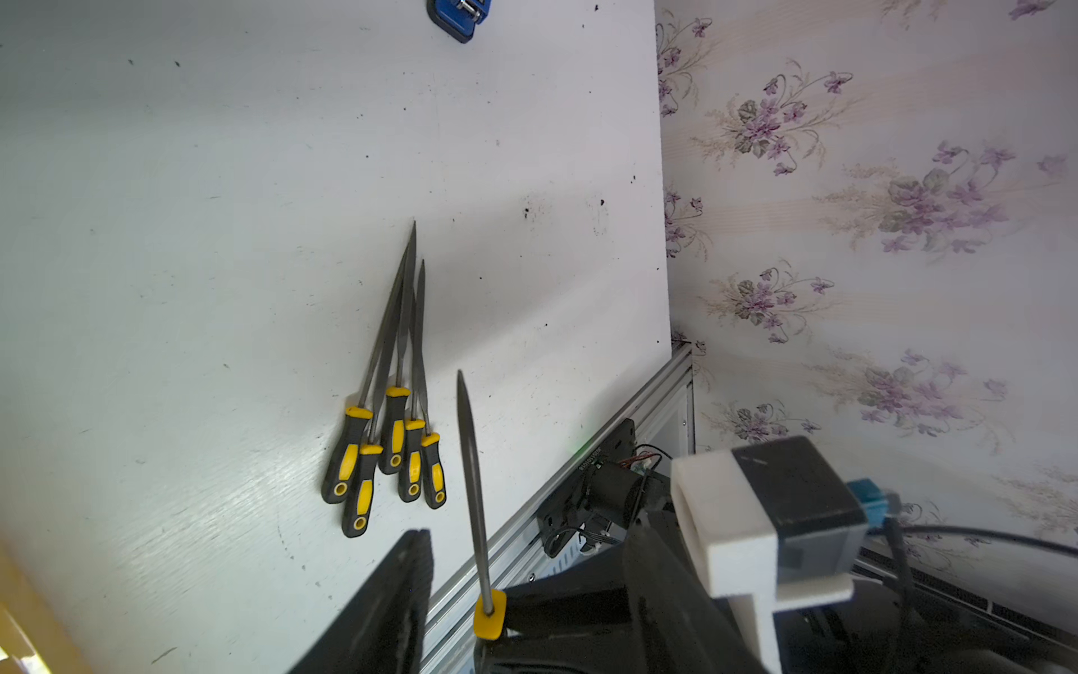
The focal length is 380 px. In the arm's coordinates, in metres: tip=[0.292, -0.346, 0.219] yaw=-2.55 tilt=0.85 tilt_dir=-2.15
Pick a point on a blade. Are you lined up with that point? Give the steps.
Blade: at (410, 263)
Spot straight below the gripper: (292, 377)
Error right in the picture ≈ 0.083 m
Error up in the picture ≈ 0.066 m
Picture right, in the arm's axes = (cos(yaw), sin(yaw)) = (cos(-2.55), sin(-2.55)) = (-0.830, -0.558)
Picture up, in the arm's axes = (-sin(yaw), cos(yaw)) = (0.558, -0.830)
Move = error right × picture right + error up × picture up = 0.083 × (-0.830, -0.558) + 0.066 × (0.558, -0.830) = (-0.032, -0.101) m
Goal = tip + move = (0.292, -0.346) + (-0.032, -0.101) = (0.260, -0.447) m
Length of the move = √((-0.032)² + (-0.101)²) = 0.106 m
Lined up (within 0.02 m)? 0.106 ≥ 0.02, so no
